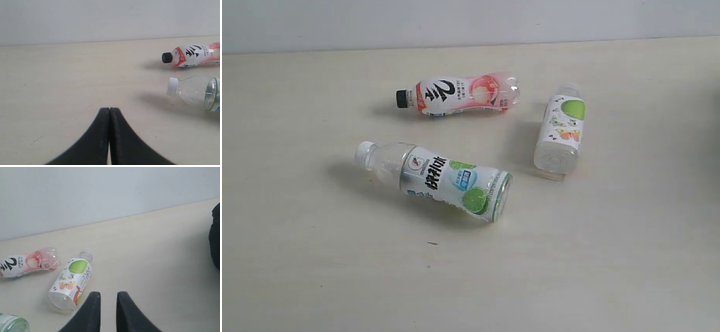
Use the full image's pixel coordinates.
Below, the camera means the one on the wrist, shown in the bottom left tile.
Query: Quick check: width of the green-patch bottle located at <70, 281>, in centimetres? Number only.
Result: 7.1
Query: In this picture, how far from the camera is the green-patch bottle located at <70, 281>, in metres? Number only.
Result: 0.444
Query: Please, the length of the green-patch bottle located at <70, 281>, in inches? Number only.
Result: 7.1
